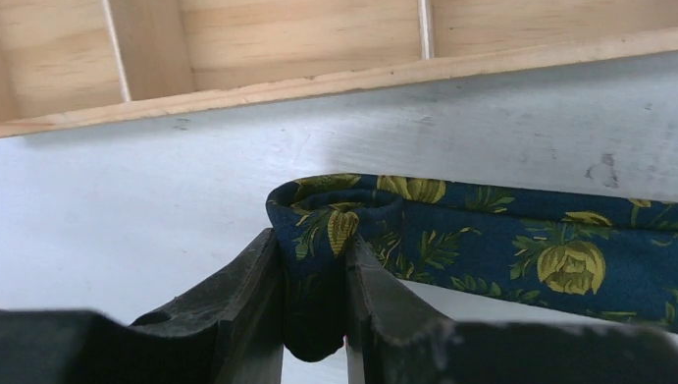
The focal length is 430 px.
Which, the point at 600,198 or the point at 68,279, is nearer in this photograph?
the point at 600,198

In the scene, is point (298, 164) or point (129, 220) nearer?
point (298, 164)

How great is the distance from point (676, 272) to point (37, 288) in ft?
1.077

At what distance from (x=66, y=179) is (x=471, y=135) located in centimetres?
21.3

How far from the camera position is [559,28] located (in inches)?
6.18

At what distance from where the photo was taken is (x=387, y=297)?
87mm

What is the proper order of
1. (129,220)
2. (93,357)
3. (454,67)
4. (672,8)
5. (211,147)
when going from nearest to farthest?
(93,357) → (454,67) → (672,8) → (211,147) → (129,220)

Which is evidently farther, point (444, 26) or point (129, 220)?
point (129, 220)

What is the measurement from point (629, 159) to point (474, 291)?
0.258ft

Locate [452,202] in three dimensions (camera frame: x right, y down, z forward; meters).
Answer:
(0.047, 0.004, 0.178)

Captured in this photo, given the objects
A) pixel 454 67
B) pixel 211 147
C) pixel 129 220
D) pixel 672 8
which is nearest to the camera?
pixel 454 67

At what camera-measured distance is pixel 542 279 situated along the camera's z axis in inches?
6.73

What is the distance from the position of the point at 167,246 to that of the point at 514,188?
174mm

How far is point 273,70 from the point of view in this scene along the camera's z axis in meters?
0.185

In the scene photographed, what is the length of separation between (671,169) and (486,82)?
0.251ft

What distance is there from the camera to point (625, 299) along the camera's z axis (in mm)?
168

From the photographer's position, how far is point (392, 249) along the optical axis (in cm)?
17.2

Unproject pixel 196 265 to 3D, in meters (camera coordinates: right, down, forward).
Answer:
(-0.075, 0.039, 0.223)

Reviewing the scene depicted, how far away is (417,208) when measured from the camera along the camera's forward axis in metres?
0.177

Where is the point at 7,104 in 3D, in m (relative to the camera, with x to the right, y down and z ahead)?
(-0.174, -0.046, 0.216)

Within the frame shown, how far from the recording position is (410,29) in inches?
6.64

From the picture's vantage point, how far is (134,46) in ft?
0.517

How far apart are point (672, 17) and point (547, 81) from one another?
4.3 cm
